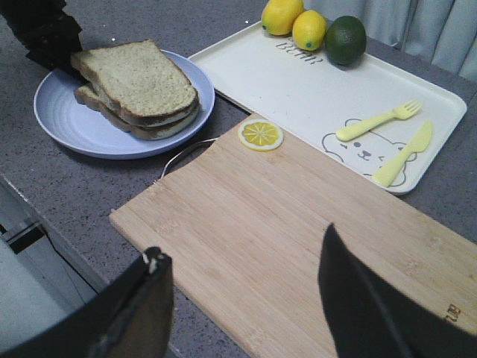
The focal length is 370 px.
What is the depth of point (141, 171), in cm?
43.7
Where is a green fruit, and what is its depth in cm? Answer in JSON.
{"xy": [345, 39], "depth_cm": 58.3}
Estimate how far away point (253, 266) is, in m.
0.349
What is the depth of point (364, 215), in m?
0.400
